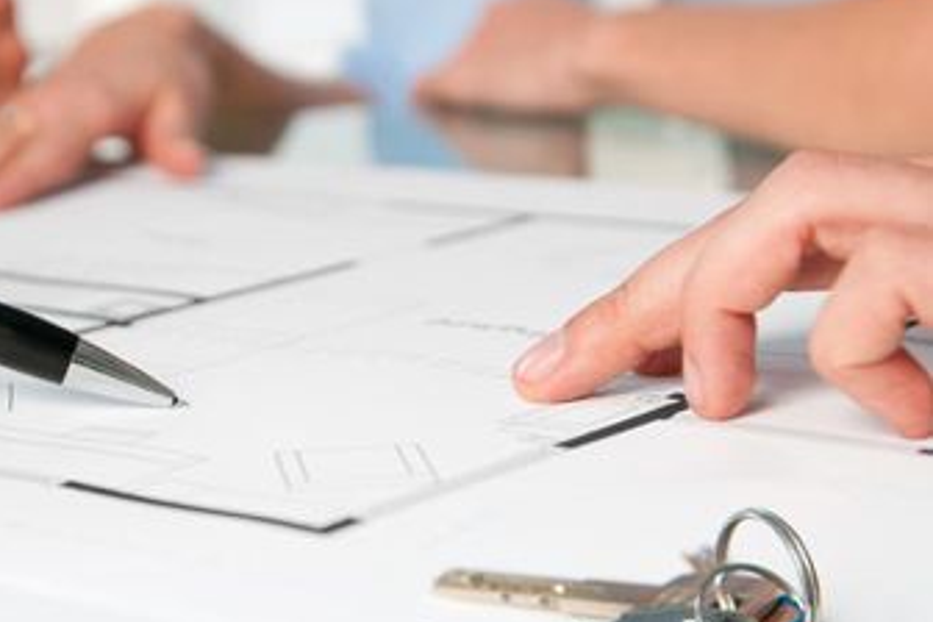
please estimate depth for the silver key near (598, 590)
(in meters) around 0.551 m
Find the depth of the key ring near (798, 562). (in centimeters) around 53.5 cm
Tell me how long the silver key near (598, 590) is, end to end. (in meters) around 0.057 m
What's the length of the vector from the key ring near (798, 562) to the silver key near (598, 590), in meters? around 0.035 m
